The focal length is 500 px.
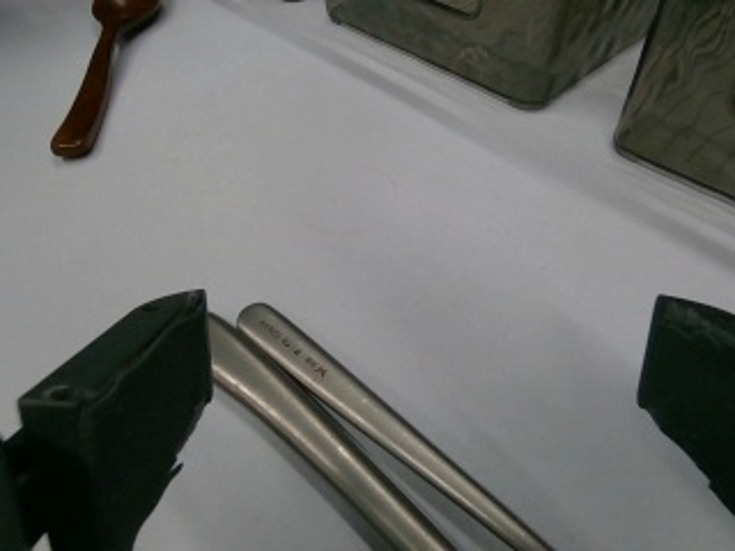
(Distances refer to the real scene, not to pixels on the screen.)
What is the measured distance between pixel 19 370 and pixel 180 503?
0.073m

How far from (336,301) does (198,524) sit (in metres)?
0.073

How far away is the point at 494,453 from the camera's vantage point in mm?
129

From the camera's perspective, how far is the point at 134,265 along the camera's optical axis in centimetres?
18.0

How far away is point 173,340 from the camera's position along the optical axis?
0.075 metres

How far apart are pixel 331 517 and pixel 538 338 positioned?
77 millimetres

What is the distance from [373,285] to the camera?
166 millimetres

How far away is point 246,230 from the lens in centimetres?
18.7

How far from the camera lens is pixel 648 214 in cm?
17.5

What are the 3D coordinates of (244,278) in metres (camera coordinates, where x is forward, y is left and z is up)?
(0.172, 0.042, -0.001)

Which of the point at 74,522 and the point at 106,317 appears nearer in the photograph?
the point at 74,522

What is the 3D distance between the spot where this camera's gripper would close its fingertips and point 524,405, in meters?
0.050

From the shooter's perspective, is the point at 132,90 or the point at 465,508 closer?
the point at 465,508

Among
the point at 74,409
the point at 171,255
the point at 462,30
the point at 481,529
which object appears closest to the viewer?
the point at 74,409

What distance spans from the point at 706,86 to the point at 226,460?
0.188 m

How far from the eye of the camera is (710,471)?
0.245 ft

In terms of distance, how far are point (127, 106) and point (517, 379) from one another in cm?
22.3

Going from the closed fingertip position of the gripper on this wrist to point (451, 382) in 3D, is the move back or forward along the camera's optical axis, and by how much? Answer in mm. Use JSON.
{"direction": "forward", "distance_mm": 30}

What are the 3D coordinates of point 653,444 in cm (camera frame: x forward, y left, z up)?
(12.6, -7.3, -4.3)

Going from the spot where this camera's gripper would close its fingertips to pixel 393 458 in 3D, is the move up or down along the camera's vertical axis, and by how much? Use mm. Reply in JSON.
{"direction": "down", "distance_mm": 41}

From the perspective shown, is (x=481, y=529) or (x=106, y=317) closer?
(x=481, y=529)

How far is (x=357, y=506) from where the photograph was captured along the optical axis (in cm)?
12.1

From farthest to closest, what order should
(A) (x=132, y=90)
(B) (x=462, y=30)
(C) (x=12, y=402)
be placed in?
(A) (x=132, y=90), (B) (x=462, y=30), (C) (x=12, y=402)

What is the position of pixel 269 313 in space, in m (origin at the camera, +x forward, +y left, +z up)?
(0.157, 0.031, -0.012)

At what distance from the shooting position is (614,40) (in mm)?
229

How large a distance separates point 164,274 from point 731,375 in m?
0.164

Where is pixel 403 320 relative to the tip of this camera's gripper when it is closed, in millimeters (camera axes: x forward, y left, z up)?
(44, -1, -8)
